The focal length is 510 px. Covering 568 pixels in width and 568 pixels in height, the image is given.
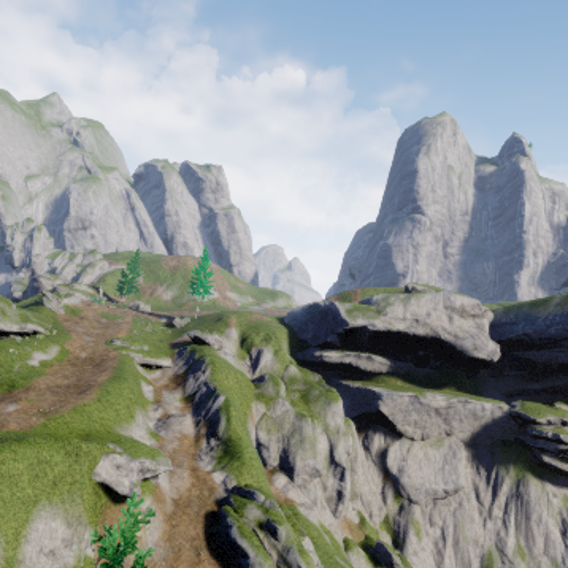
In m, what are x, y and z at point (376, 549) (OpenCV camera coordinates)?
(9.06, 26.88, 50.40)

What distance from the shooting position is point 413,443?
63.4 meters

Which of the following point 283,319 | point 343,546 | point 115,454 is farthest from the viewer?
point 283,319

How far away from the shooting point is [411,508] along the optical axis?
59.1 m

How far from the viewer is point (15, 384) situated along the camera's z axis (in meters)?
40.4

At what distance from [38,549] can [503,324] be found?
6280cm

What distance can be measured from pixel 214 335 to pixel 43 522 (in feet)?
118

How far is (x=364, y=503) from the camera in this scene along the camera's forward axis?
190 ft

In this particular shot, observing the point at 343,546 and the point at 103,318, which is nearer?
the point at 343,546

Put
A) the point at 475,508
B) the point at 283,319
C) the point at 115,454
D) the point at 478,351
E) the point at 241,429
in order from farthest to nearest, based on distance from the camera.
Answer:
the point at 283,319, the point at 478,351, the point at 475,508, the point at 241,429, the point at 115,454

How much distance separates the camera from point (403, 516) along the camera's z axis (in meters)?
58.4

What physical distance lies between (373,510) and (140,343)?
32.9 metres

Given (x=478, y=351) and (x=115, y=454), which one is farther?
(x=478, y=351)

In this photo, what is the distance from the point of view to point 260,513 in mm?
34600

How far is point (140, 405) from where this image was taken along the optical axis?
4428cm

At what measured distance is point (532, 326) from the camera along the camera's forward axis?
68532 mm

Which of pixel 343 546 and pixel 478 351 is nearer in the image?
pixel 343 546

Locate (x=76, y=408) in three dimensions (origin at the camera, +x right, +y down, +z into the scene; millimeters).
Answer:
(-16509, 10020, 37659)

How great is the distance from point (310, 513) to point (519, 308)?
41.6 m

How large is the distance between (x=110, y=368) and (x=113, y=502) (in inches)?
732

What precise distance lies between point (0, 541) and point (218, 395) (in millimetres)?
24358

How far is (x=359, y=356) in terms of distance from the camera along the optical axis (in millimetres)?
66985

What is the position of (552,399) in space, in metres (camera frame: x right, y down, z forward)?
(33.77, 15.33, 69.68)
